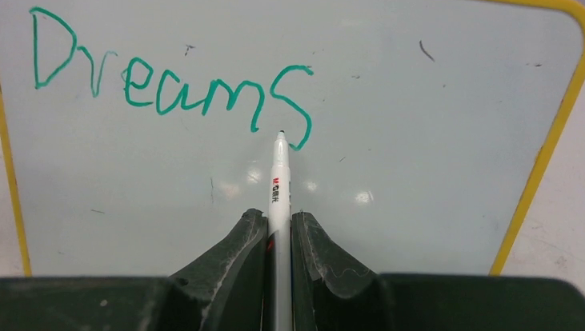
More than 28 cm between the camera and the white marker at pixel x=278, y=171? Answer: no
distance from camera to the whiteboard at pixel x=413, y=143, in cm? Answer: About 20.2 cm.
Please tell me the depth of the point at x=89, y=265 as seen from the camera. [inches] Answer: It's roughly 10.4 in from the lens.
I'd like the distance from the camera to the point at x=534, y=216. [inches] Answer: Roughly 15.3 in.
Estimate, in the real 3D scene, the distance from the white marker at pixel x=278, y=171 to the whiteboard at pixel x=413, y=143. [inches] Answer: Straight line: 3.5 in.
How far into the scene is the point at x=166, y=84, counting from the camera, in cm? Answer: Close to 21.2 cm.
